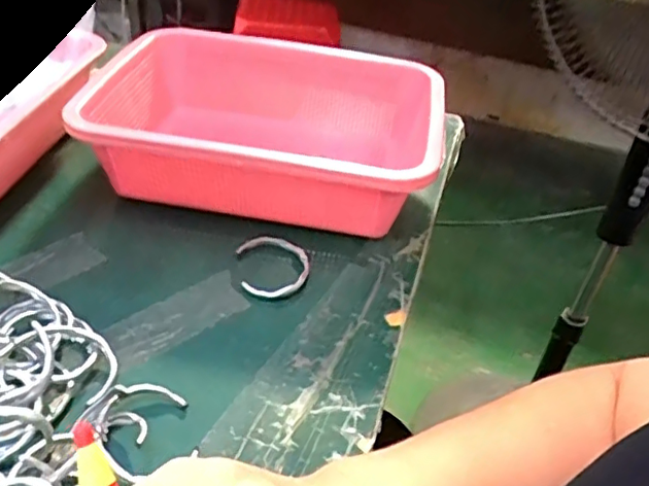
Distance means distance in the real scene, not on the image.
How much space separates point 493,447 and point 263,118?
470 mm

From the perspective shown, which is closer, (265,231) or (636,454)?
(636,454)

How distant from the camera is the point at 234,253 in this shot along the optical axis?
1.648ft

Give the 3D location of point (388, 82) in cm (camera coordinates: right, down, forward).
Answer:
(6.2, -15.4, 60.0)

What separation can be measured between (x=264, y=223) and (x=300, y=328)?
0.117m

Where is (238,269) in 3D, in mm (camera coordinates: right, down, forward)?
(-68, 21, 495)

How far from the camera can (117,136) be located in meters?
0.479

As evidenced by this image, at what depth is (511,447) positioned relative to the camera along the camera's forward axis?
11.08 inches

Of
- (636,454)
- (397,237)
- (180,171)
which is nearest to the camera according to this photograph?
(636,454)

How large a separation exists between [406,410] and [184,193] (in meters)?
1.062

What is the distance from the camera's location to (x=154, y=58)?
604mm

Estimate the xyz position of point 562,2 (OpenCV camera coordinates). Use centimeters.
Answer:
(24.5, -24.7, 64.0)

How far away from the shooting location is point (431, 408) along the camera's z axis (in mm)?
1199

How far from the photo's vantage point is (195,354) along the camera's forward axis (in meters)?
0.423

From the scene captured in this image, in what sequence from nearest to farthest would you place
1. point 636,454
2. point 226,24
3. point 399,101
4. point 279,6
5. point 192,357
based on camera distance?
point 636,454, point 192,357, point 399,101, point 279,6, point 226,24

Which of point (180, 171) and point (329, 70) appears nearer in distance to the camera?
point (180, 171)

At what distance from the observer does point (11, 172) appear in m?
0.534

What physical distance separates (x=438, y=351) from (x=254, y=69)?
3.199 feet

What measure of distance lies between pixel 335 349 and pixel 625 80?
445 mm

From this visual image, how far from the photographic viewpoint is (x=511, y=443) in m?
0.284

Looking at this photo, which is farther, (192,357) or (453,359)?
(453,359)

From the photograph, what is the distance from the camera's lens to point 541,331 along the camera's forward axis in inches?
62.91

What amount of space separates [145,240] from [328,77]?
0.831ft
